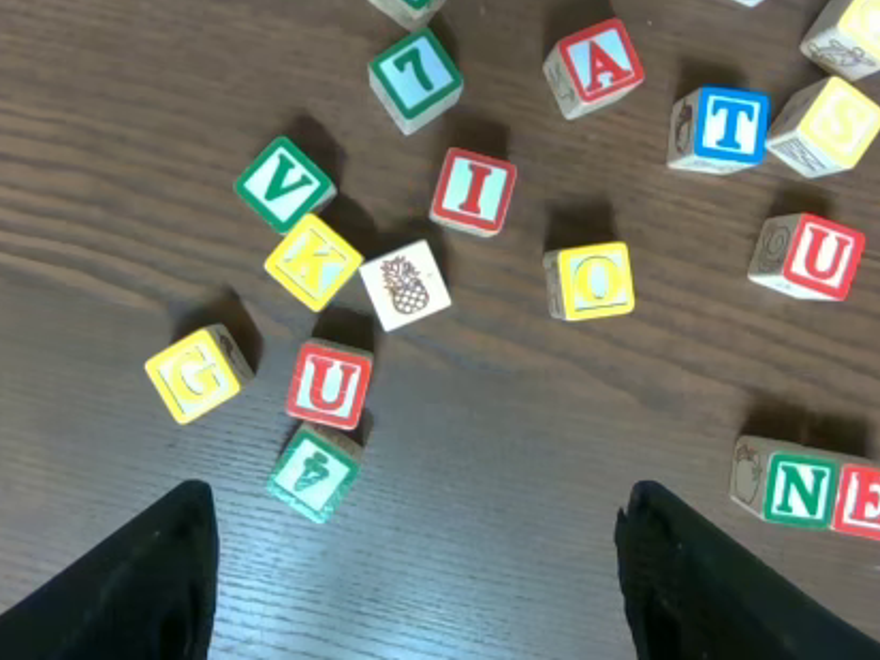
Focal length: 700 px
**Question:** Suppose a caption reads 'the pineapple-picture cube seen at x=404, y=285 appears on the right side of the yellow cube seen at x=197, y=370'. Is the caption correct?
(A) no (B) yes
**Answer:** B

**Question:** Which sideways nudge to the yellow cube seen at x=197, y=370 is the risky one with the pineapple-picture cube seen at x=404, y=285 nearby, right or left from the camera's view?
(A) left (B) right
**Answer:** B

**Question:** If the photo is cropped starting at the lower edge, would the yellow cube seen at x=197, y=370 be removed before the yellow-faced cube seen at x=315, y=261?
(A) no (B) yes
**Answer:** B

